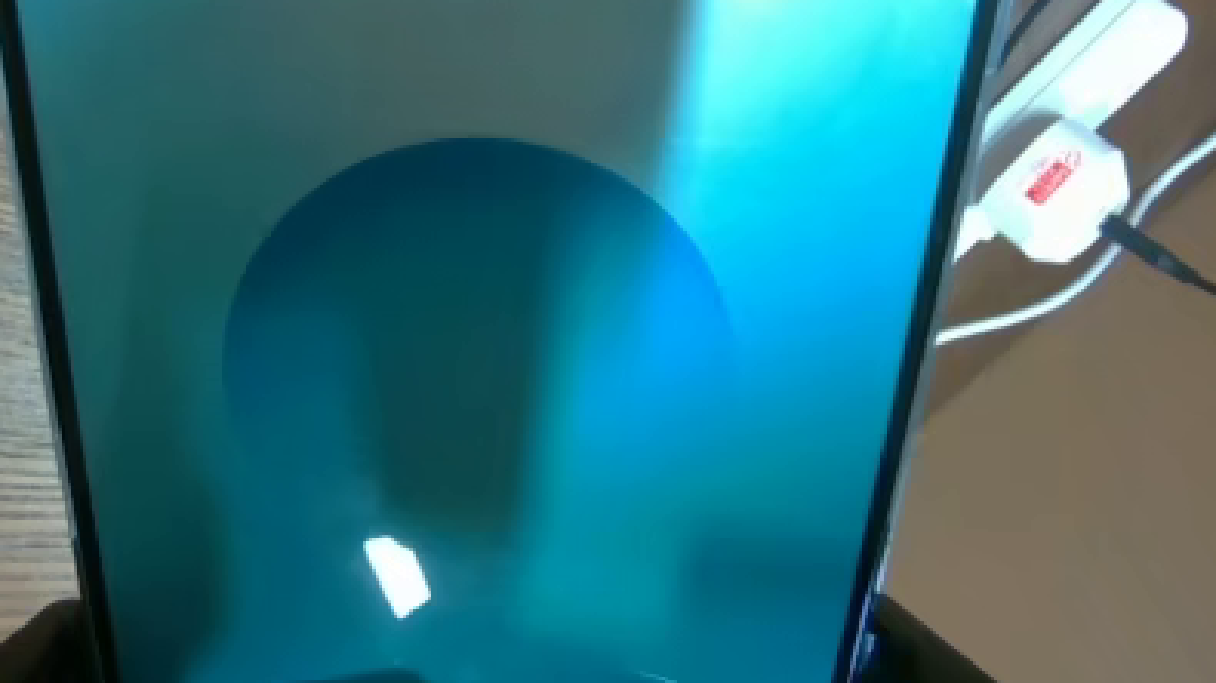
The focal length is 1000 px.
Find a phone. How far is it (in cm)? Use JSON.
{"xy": [500, 26], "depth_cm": 7.4}
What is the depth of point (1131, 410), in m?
0.713
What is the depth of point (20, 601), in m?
0.276
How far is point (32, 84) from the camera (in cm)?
7.6
